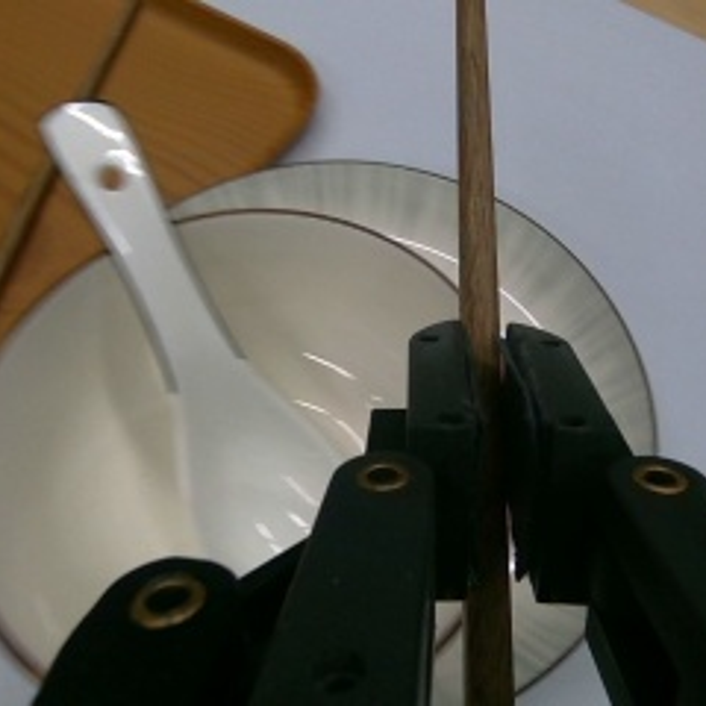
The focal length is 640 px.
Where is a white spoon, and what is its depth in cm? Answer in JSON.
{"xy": [254, 445], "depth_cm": 16.5}
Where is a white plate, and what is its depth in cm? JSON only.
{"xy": [72, 513], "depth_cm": 14.7}
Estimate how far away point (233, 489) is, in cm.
16.2
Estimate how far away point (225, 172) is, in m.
0.253
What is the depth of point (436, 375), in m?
0.091
